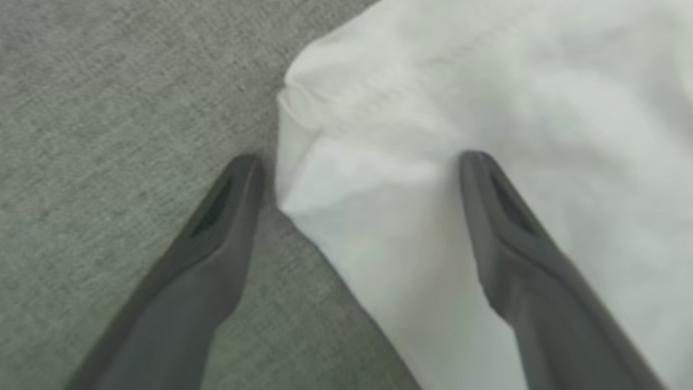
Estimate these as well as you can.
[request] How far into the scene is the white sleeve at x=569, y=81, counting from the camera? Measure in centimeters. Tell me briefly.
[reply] From the lens, the white sleeve at x=569, y=81 is about 9.1 cm away.
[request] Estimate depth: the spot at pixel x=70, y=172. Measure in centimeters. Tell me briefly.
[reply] The estimated depth of the spot at pixel x=70, y=172 from the camera is 8.9 cm.
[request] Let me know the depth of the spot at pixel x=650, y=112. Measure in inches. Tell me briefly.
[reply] Relative to the camera, the spot at pixel x=650, y=112 sits at a depth of 3.7 in.
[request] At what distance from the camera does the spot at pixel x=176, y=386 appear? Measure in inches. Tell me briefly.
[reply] Along the camera's viewing axis, the spot at pixel x=176, y=386 is 2.8 in out.
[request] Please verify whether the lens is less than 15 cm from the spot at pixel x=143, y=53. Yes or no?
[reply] yes
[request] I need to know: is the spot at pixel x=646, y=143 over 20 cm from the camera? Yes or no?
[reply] no
